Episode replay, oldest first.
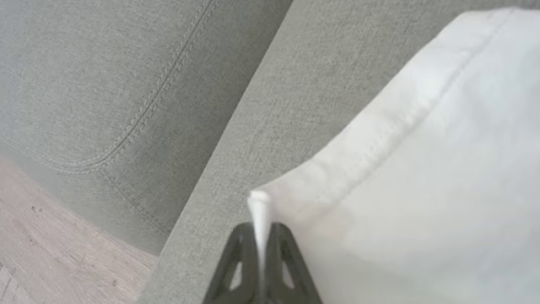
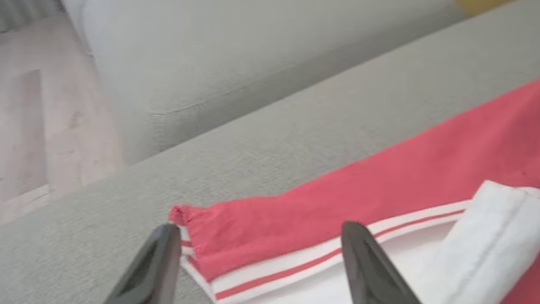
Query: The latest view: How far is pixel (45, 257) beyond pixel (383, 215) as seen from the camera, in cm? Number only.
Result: 6.6
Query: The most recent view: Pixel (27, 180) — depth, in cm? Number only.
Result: 115.9
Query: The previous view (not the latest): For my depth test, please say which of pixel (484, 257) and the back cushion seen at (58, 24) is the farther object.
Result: back cushion seen at (58, 24)
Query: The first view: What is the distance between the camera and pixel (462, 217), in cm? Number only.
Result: 14.4
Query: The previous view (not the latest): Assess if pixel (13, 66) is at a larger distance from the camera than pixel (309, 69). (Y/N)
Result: Y.
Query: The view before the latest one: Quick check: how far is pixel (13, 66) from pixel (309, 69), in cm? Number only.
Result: 35.4
